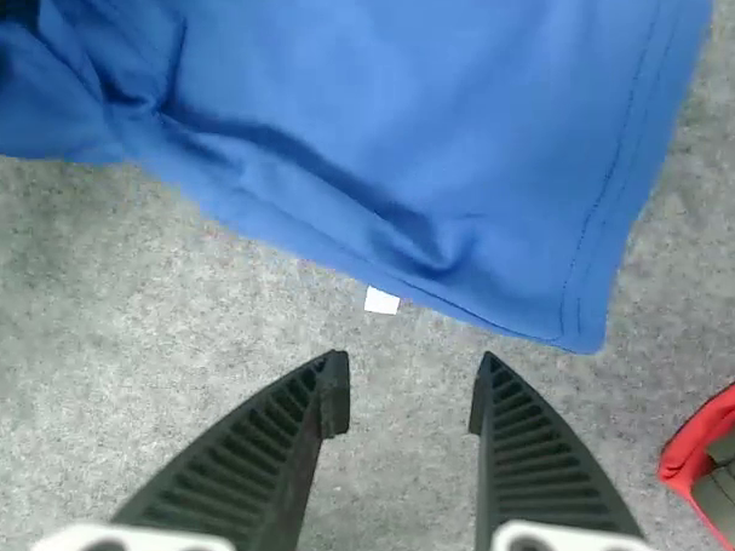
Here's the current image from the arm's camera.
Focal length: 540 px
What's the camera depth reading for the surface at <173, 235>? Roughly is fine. 23 cm
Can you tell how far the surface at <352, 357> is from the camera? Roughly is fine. 25 cm
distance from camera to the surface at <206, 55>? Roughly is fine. 21 cm
